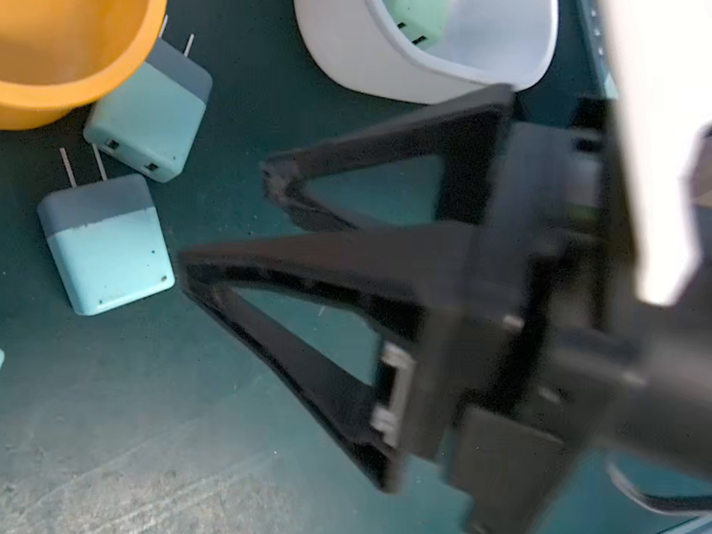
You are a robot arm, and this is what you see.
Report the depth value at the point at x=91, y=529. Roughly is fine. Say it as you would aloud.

Twenty centimetres.

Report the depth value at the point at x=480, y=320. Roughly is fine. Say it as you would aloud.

Nine centimetres.

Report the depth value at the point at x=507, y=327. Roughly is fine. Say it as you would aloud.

Nine centimetres.

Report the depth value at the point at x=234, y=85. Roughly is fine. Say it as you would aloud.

Twenty-five centimetres.

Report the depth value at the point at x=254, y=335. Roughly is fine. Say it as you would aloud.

Thirteen centimetres.

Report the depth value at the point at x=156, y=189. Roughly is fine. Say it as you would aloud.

Twenty-two centimetres.

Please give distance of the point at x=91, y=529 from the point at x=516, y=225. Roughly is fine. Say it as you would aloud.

Twenty-one centimetres.

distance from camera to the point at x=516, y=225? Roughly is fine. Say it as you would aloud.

Ten centimetres.

